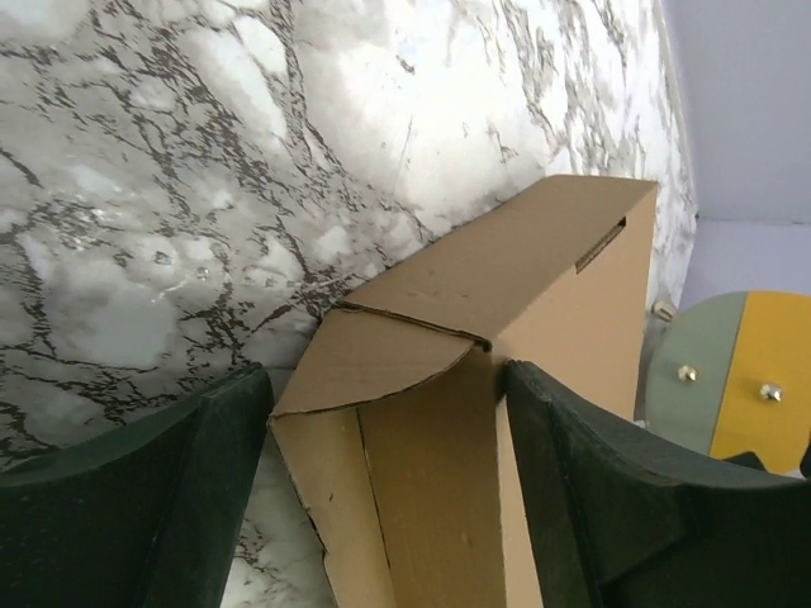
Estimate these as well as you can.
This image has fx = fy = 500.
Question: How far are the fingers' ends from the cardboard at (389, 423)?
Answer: 0.025 meters

